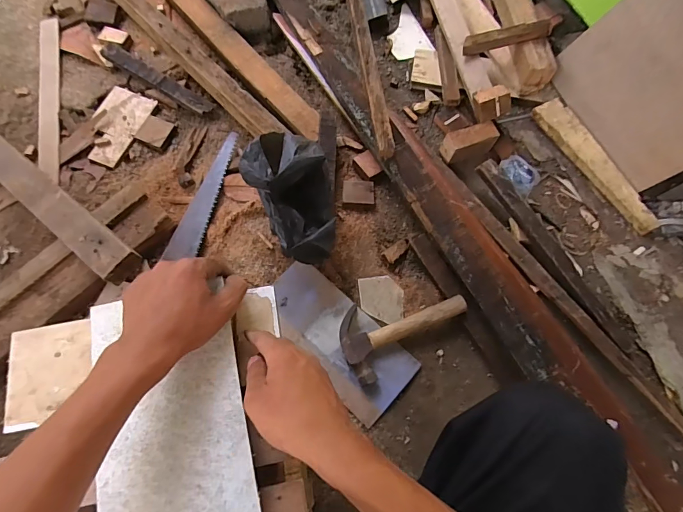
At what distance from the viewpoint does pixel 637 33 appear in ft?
2.321

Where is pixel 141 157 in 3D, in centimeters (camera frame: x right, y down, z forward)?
(-41.4, -20.4, 81.7)

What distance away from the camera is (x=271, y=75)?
809 millimetres

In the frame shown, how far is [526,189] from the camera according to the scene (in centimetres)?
73.6

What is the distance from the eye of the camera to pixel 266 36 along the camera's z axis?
90.5 centimetres

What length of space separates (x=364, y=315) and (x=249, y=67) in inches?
22.39

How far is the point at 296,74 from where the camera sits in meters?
0.885

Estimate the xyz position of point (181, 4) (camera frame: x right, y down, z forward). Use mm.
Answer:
(-364, -575, 897)

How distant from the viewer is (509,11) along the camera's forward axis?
0.835 meters

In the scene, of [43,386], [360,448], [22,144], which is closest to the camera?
[360,448]

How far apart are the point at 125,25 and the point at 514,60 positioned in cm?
87.2

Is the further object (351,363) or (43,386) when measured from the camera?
(351,363)

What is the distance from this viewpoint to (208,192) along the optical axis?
2.435 ft

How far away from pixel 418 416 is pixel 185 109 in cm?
77.5

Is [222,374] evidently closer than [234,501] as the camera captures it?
No

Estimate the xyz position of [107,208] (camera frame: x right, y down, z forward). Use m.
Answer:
(-0.414, -0.083, 0.697)

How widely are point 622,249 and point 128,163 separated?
982 mm

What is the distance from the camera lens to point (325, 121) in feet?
2.477

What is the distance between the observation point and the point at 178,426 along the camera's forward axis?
0.356 metres

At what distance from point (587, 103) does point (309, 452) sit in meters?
0.875

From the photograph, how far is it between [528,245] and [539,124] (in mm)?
285

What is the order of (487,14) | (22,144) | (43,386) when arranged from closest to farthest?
(43,386)
(22,144)
(487,14)

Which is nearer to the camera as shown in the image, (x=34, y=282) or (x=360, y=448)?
(x=360, y=448)
